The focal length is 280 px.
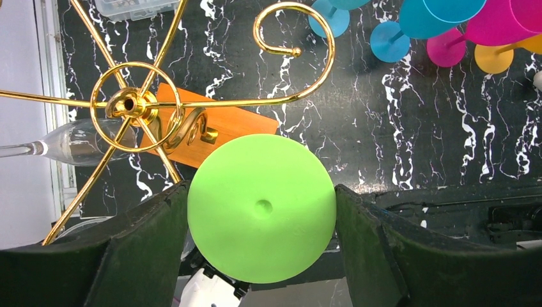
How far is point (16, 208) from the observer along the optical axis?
44.5cm

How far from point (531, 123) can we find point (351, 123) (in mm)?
350

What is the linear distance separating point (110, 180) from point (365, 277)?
49.4 centimetres

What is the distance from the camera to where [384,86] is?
1.649 feet

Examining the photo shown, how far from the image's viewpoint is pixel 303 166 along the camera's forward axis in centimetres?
13.4

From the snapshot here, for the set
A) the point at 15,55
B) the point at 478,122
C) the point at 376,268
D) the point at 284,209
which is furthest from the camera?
the point at 478,122

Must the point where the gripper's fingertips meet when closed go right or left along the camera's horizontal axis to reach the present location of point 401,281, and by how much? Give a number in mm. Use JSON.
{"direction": "right", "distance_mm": 39}

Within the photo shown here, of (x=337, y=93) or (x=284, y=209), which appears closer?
(x=284, y=209)

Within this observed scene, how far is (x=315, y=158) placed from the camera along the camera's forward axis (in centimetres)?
13.4

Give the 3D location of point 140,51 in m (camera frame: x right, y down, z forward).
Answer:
(-0.219, -0.182, 0.478)

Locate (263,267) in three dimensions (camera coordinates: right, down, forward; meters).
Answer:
(-0.001, 0.054, 0.135)

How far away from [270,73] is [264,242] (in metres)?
0.403

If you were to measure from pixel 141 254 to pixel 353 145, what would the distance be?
46.5 centimetres

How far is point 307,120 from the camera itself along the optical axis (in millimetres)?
498

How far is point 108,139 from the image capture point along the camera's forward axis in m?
0.172

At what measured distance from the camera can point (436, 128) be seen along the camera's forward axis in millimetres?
511

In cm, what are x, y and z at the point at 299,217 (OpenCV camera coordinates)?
(1.6, 3.0, 13.4)

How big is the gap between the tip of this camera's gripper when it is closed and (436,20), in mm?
339

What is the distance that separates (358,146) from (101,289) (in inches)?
19.23

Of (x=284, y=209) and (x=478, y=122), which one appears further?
(x=478, y=122)

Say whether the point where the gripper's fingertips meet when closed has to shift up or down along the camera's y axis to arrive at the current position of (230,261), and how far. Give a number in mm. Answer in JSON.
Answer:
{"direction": "down", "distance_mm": 34}

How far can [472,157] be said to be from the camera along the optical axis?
516mm

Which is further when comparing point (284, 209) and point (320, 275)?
point (320, 275)

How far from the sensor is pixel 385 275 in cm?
8.4

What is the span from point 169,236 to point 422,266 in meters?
0.090

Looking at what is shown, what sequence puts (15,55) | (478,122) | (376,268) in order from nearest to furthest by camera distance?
(376,268)
(15,55)
(478,122)

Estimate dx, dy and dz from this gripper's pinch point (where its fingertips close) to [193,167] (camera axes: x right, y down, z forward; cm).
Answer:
(-12.6, 0.2, 33.9)
